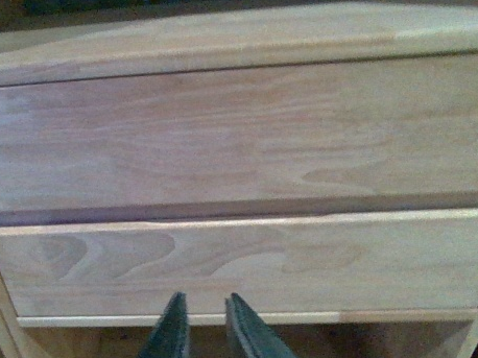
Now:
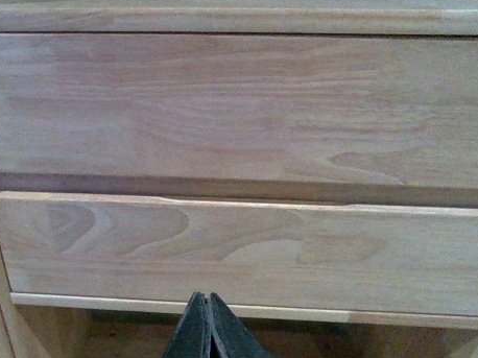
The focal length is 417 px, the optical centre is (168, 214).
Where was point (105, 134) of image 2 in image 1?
[87, 171]
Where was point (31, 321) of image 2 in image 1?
[41, 340]
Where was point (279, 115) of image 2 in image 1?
[249, 141]
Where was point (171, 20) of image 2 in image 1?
[135, 64]
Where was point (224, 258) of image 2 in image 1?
[213, 273]
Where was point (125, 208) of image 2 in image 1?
[114, 235]
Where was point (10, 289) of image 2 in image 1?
[17, 314]
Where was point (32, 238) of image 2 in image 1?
[31, 268]
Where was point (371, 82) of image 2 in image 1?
[333, 105]
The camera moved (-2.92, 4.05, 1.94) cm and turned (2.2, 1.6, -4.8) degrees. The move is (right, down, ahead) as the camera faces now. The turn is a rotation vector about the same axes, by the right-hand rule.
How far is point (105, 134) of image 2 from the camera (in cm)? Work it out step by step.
Match in image 1: (87, 171)
Lens distortion: small
Without the rotation = (87, 171) rotated by (-2.2, -1.6, 4.8) degrees = (78, 180)
Disparity in y = 180 - 134 = 46 px
Pixels from centre = 180 - 214 = -34 px
Depth = (focal length * move down - pixels from centre * move ahead) / disparity = (417 * 4.05 - (-34) * 1.94) / 46 = (1688.85 - (-65.96)) / 46 = 1754.81 / 46 = 38.1 cm
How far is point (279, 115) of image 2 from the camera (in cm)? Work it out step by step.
Match in image 1: (249, 141)
Lens distortion: small
Without the rotation = (249, 141) rotated by (-2.2, -1.6, 4.8) degrees = (242, 164)
Disparity in y = 164 - 115 = 49 px
Pixels from centre = 164 - 214 = -50 px
Depth = (focal length * move down - pixels from centre * move ahead) / disparity = (417 * 4.05 - (-50) * 1.94) / 49 = (1688.85 - (-97)) / 49 = 1785.85 / 49 = 36.4 cm
